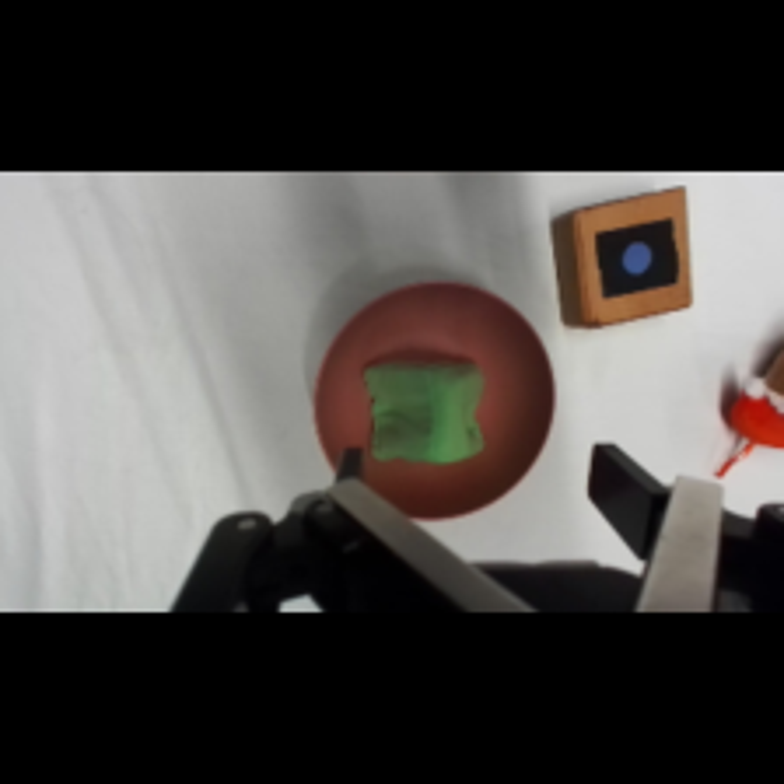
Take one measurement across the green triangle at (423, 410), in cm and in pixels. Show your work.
Physical span ≈ 7.3 cm
Edge pixels: (423, 365), (423, 460)
Span in pixels = 460 - 365 = 95 px
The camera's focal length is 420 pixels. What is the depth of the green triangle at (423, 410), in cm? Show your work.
Depth = focal length · physical span / span in pixels = 420 · 7.3 / 95 = 32.3 cm
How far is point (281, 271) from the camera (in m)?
0.33
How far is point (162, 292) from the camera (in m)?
0.33
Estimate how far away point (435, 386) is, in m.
0.32
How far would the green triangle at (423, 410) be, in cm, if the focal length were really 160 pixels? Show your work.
Depth = focal length · physical span / span in pixels = 160 · 7.3 / 95 = 12.3 cm
